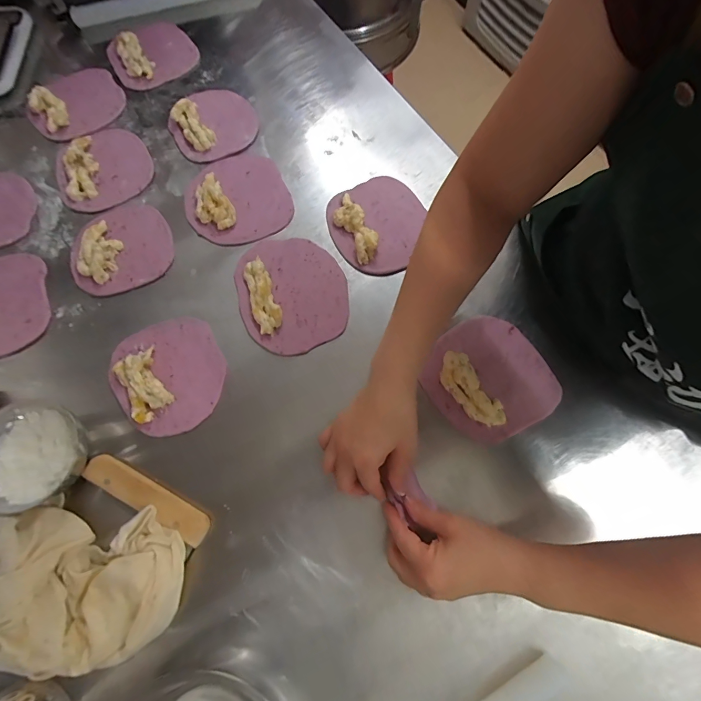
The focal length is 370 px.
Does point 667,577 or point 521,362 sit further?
point 521,362

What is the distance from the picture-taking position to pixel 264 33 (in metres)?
0.663

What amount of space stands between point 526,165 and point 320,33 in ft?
1.853

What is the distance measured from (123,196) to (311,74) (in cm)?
36.0

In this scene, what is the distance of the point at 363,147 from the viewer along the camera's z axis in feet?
1.859

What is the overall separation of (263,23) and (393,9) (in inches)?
17.56

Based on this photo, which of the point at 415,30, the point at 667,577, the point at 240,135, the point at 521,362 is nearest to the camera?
the point at 667,577

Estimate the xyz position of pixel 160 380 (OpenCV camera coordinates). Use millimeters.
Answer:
(-226, 35, 443)

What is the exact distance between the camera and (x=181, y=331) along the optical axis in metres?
0.467

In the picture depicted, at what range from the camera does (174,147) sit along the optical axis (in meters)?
0.562

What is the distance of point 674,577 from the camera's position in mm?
253

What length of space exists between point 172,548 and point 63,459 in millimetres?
155

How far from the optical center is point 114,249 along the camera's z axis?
0.492m

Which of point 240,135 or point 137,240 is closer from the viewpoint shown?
point 137,240

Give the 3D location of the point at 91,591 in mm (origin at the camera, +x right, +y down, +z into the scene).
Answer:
(-240, 224, 345)

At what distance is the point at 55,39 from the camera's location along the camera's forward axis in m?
0.617

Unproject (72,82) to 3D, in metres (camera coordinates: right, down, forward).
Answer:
(-0.437, -0.422, 0.587)

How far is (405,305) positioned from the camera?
0.333 meters

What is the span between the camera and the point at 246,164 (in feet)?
1.800

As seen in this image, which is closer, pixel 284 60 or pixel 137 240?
pixel 137 240

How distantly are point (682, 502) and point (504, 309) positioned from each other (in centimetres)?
42.5

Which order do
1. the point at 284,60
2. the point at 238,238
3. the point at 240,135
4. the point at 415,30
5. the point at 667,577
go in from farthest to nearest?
the point at 415,30 > the point at 284,60 > the point at 240,135 > the point at 238,238 > the point at 667,577

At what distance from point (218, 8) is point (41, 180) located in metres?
0.444
